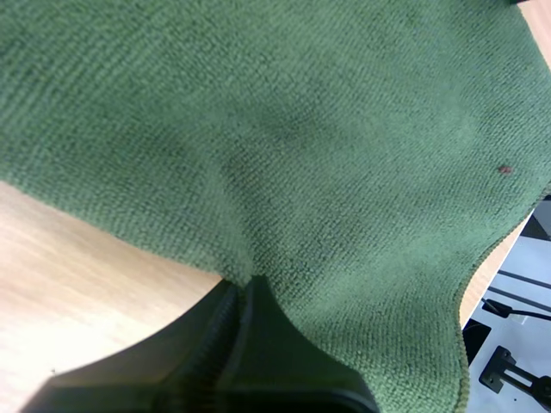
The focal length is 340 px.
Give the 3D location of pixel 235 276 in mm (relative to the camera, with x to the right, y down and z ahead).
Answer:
(-16, 25, 116)

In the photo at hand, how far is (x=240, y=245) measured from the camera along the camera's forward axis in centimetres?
12.1

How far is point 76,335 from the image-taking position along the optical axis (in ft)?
0.382

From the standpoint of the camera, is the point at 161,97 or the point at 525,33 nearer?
the point at 161,97

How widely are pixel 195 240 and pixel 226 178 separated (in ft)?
0.081

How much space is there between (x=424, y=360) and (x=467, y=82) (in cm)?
13.4

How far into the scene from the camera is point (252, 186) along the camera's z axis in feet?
0.410

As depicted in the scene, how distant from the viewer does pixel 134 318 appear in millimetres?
124

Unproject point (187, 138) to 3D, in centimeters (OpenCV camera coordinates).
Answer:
(-3.2, -2.3, 11.4)

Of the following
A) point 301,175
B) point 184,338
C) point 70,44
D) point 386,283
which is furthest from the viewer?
point 386,283

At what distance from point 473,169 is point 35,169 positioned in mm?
183

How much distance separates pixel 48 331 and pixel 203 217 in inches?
2.58

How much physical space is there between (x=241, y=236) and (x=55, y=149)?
64 mm

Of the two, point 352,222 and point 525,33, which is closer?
point 352,222

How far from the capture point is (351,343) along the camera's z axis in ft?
0.470

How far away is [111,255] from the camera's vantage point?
11.8cm

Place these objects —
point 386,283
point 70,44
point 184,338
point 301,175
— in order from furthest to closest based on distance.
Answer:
point 386,283, point 301,175, point 70,44, point 184,338

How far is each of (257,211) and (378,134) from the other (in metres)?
0.064

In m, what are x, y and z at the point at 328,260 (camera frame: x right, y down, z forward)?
(0.019, 0.023, 0.138)

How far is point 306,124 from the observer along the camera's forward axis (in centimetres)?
13.1

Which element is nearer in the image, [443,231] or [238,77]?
[238,77]

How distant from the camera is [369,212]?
0.146 m

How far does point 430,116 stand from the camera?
0.513ft
